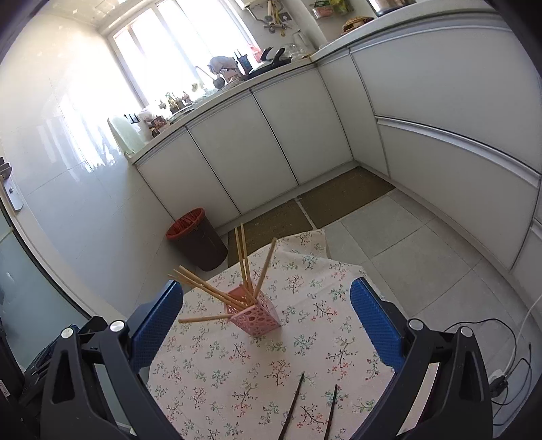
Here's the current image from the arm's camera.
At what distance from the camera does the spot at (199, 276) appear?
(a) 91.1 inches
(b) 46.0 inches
(b)
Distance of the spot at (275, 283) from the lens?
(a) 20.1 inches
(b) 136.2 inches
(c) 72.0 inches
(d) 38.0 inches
(a)
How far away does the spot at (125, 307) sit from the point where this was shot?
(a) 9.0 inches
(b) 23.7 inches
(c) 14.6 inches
(b)
